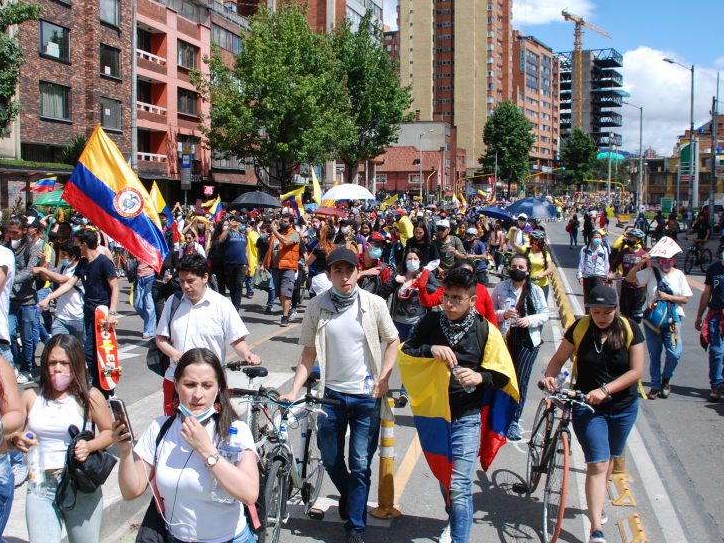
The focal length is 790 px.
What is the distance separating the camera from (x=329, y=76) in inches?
1597

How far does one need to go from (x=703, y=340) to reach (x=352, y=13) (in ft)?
214

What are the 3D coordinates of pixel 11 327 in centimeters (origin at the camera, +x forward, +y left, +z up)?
(951, 428, -68)

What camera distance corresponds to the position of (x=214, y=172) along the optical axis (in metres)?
49.4

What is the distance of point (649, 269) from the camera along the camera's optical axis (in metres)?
9.07

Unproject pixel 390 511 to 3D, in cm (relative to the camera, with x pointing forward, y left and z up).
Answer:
(560, -20, -170)

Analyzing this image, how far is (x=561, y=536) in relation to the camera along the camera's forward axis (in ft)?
17.8

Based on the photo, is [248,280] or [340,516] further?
[248,280]

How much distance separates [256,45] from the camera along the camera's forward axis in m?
37.6

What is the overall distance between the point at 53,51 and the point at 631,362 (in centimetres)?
3343

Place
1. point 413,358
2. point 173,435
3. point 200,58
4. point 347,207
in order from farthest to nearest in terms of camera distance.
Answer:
point 200,58 → point 347,207 → point 413,358 → point 173,435

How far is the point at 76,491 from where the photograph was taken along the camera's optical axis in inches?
148

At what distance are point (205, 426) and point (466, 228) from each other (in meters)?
12.6

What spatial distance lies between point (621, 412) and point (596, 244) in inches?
318

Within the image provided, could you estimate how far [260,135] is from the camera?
3976cm

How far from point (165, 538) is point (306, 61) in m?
38.7

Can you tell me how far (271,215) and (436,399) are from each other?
13559 millimetres

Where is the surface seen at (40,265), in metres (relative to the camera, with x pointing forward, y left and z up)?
(9.07, 3.75, 0.07)

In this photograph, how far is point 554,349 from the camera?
11.8 metres

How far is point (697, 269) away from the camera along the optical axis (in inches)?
1104

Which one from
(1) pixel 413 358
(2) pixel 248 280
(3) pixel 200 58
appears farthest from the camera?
(3) pixel 200 58

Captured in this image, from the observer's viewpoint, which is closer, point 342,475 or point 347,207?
point 342,475

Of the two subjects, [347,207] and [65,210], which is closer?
[65,210]
